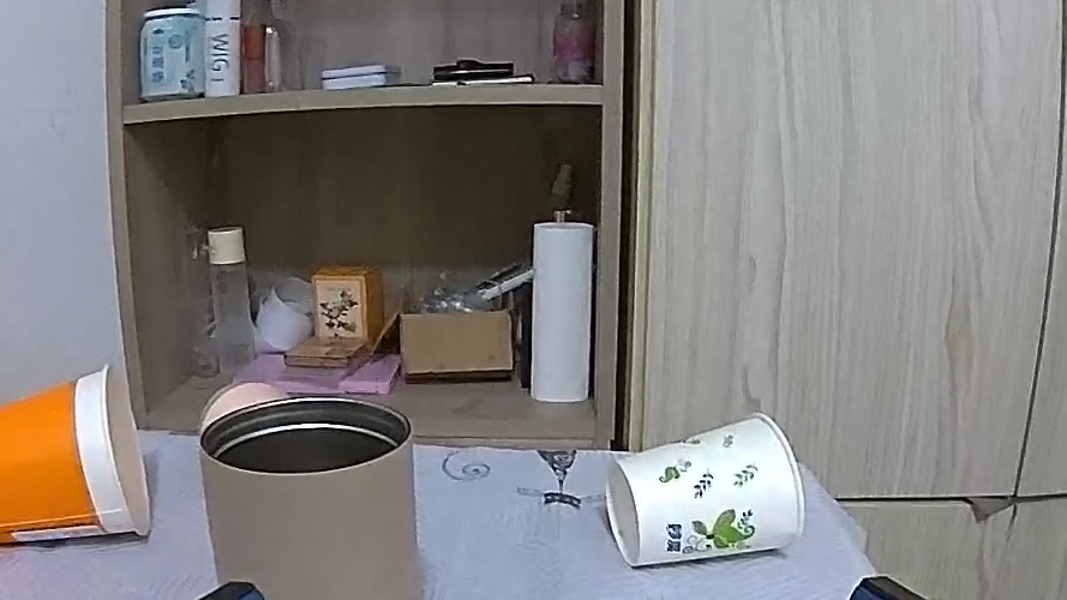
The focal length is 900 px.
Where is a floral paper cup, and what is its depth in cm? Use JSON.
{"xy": [708, 490], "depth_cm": 40.9}
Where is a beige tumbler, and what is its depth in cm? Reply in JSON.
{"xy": [315, 552], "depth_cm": 28.2}
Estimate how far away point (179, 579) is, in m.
0.40
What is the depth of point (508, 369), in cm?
95.8
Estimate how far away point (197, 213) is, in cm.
96.0
